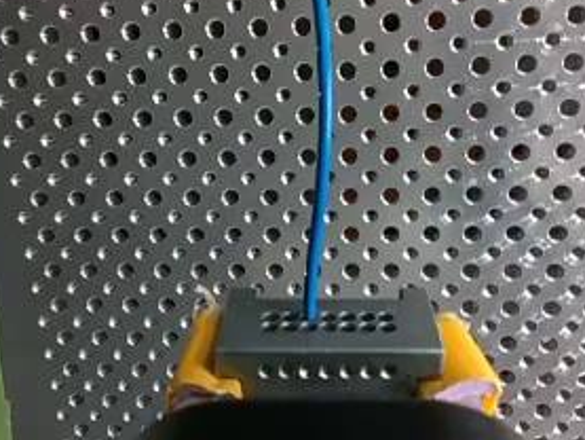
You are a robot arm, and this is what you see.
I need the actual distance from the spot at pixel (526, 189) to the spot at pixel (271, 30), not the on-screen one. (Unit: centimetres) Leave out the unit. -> 14.1
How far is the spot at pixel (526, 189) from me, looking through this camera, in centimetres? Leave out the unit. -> 30.1
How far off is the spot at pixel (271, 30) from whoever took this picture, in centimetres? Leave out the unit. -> 29.5
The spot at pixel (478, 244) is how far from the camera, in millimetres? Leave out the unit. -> 312
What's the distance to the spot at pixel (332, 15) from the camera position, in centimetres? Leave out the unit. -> 28.9
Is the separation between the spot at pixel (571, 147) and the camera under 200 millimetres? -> No
